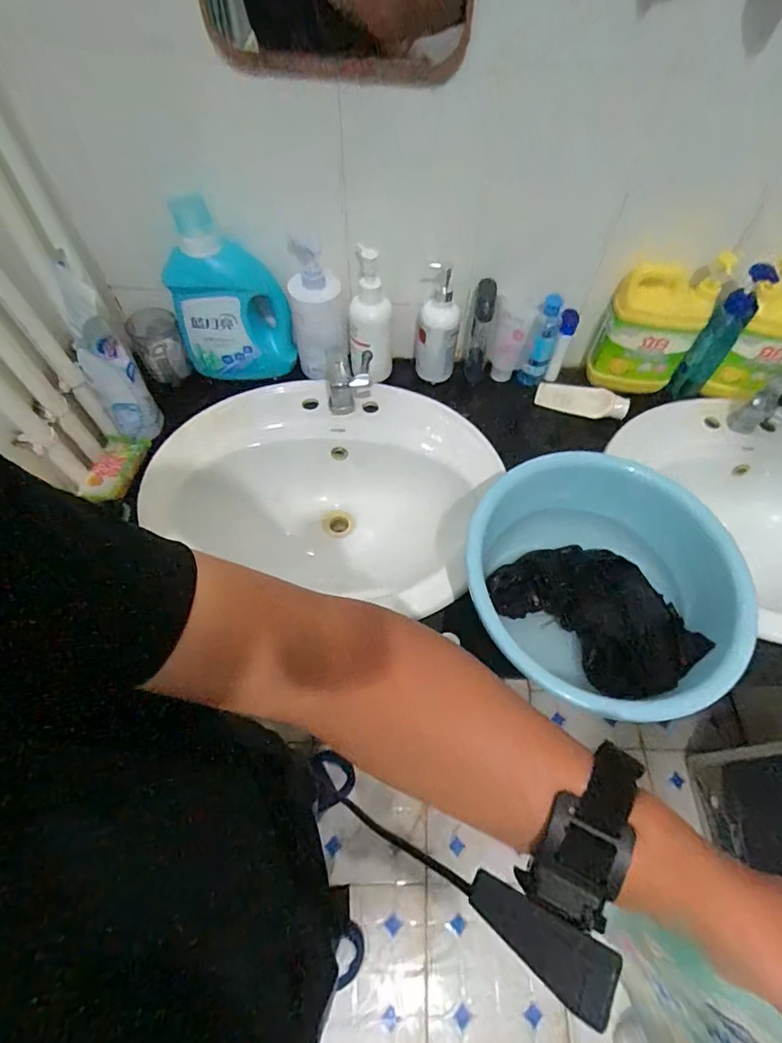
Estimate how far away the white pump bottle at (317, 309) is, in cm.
79.0
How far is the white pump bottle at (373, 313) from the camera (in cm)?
79.9
